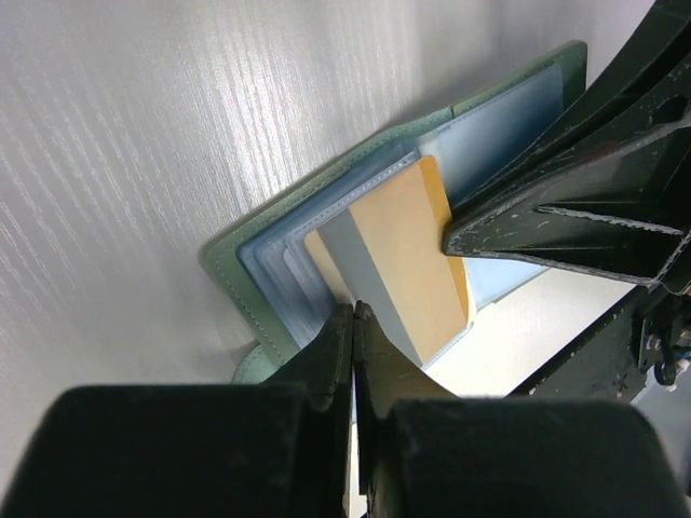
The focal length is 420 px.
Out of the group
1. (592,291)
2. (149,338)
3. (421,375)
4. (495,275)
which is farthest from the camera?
(592,291)

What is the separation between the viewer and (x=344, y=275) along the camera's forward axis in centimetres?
14.8

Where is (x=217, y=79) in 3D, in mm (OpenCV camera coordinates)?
(-37, -50, 117)

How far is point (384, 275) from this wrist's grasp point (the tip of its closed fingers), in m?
0.019

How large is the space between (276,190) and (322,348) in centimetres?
5.9

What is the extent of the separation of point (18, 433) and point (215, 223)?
7.7 centimetres

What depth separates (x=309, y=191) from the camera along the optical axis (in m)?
0.140

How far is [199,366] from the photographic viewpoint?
0.138m

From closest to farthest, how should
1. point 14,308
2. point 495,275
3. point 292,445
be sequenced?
point 292,445, point 14,308, point 495,275

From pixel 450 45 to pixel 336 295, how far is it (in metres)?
0.104

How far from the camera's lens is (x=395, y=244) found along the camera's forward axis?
153 mm

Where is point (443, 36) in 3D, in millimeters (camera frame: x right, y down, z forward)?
(34, -84, 156)

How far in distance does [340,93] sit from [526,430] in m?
0.128

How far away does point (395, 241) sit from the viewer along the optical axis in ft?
0.501

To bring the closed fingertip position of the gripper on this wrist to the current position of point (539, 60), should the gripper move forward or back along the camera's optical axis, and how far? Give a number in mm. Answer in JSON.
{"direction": "forward", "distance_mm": 21}

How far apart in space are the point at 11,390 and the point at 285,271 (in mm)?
79

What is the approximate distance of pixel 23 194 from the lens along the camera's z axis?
10.0cm

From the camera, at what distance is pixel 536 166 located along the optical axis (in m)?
0.148

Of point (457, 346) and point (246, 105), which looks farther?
point (457, 346)

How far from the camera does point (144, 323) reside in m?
0.124

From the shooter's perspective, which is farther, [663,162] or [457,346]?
[457,346]

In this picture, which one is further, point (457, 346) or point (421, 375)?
point (457, 346)

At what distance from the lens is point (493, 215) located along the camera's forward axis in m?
0.150

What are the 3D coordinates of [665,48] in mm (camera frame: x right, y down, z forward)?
(98, -66, 130)

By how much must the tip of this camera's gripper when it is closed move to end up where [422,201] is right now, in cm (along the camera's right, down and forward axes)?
(2.5, -4.0, 0.2)

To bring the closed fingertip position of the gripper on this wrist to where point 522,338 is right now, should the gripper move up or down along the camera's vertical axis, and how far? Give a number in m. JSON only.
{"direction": "down", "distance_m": 0.027}

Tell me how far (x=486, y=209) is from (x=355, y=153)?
5.1 cm
